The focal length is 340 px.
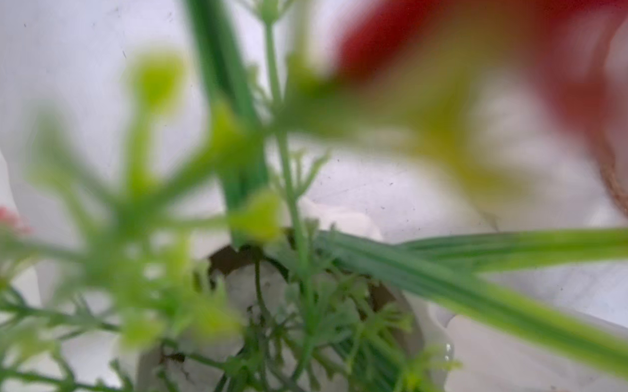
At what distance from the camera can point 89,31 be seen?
145mm

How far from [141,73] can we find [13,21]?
54mm

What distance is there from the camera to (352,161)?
0.16 meters

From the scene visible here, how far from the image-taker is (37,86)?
0.14m

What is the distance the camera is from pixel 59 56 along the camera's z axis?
0.466 feet

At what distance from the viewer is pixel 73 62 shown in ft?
0.47

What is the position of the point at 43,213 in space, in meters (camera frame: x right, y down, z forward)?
(-0.116, 0.007, 0.138)

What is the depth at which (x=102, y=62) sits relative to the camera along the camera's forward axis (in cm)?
14.5

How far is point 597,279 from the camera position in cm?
17.8

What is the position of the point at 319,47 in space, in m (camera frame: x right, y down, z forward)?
(0.002, -0.063, 0.160)

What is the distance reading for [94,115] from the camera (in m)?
0.14

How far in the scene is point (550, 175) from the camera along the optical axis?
0.576ft

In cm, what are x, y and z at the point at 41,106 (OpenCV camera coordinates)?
(-11.5, -3.5, 14.0)

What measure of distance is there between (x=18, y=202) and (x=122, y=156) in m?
0.05
